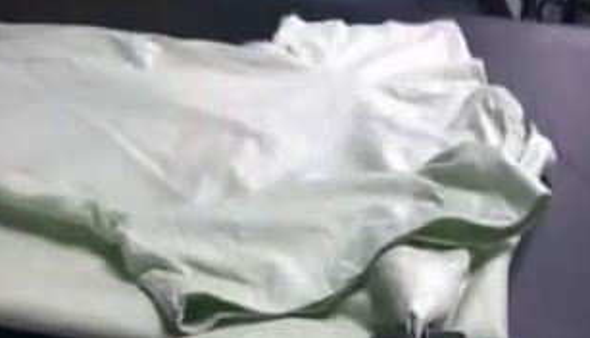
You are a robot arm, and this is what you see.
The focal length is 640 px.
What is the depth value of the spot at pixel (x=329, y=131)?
About 37.9 cm
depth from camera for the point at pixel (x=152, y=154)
About 35.1 cm
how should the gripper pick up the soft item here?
pinch a loose edge gently
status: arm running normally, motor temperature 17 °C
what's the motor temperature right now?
the motor temperature is 17 °c.
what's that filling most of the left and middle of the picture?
it's a rumpled piece of pale, whitish-green fabric.
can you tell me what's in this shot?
a crumpled pale cloth, maybe a garment, is lying in loose folds with a dark grey surface behind it.
